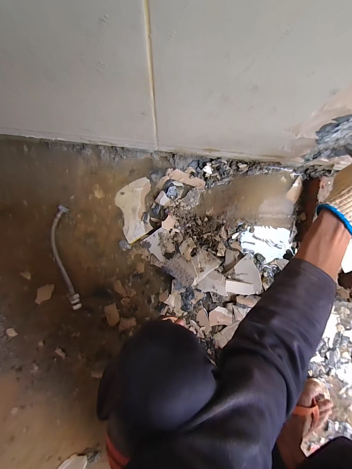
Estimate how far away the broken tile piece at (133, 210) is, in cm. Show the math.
Edge pixels: (130, 183), (144, 235)
True span ≈ 13.3 cm
Span in the image = √((144 − 130)² + (235 − 183)²) = 54 px
Focal length ≈ 200 px
Depth = focal length × true span / span in the image = 200 × 13.3 / 54 = 49.3 cm
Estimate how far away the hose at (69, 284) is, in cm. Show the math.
Edge pixels: (58, 205), (73, 310)
True span ≈ 24.4 cm
Span in the image = √((73 − 58)² + (310 − 205)²) = 106 px
Depth = focal length × true span / span in the image = 200 × 24.4 / 106 = 46.0 cm
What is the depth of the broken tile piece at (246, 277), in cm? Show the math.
Edge pixels: (248, 253), (248, 295)
True span ≈ 9.5 cm
Span in the image = 295 − 253 = 42 px
Depth = focal length × true span / span in the image = 200 × 9.5 / 42 = 45.2 cm
